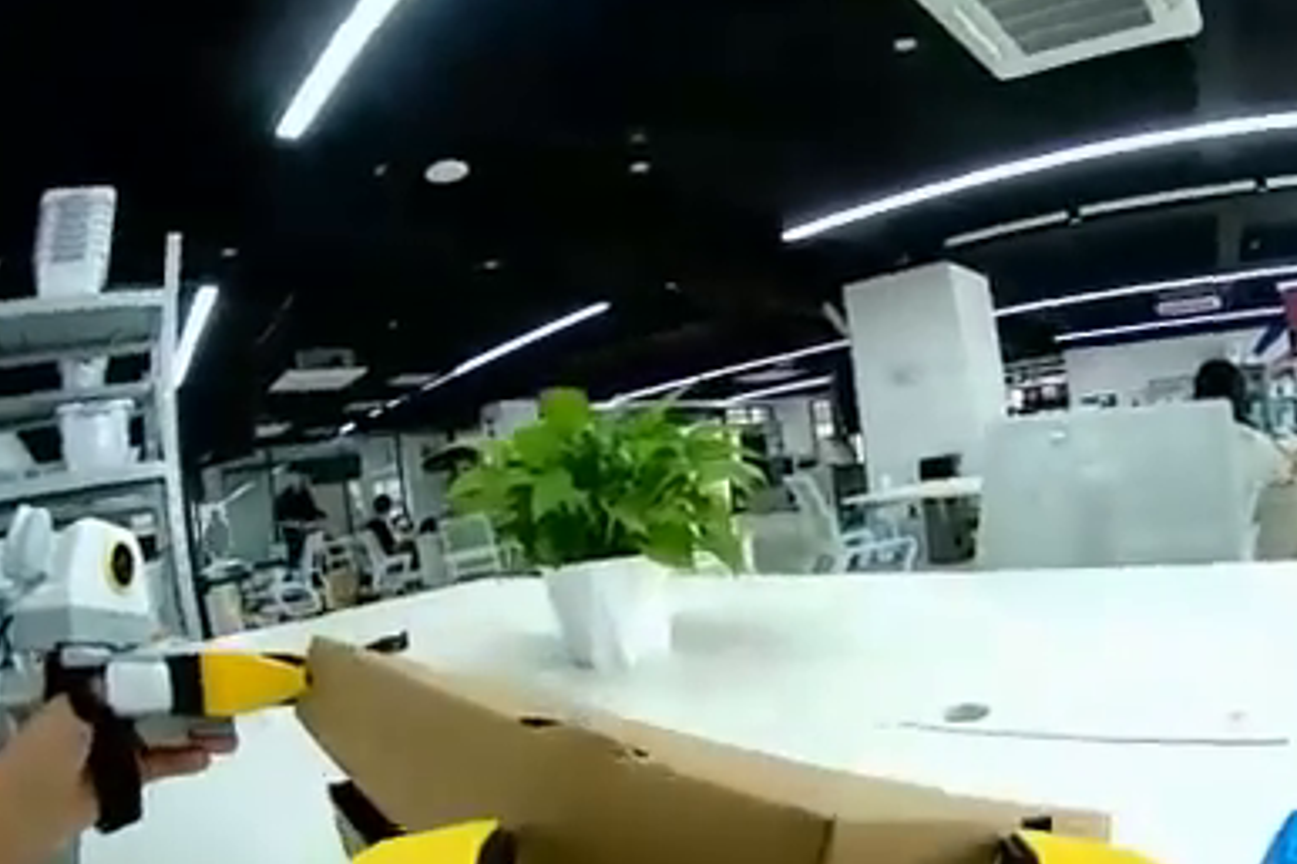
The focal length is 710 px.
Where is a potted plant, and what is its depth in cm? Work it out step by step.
Location: (613, 499)
Opposite edges: (543, 570), (723, 429)
Size in the image = sqrt((723 - 543)^2 + (570 - 429)^2) = 229 px
Actual size ≈ 26.8 cm
Depth = focal length * actual size / size in the image = 710 * 26.8 / 229 = 83.1 cm
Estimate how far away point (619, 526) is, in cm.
77.7
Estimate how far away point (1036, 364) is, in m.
5.388
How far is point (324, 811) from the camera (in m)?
0.440
